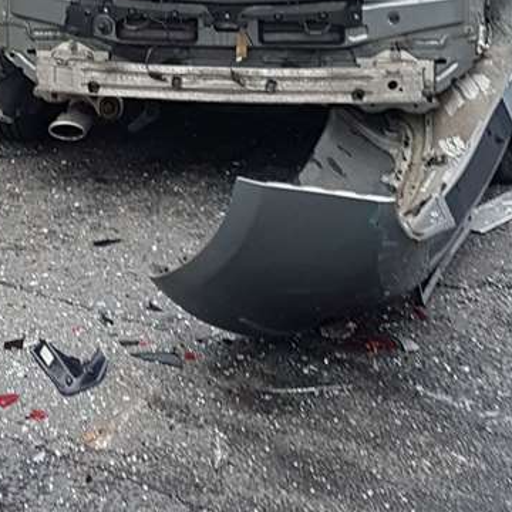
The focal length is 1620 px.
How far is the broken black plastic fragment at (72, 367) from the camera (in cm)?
432.4
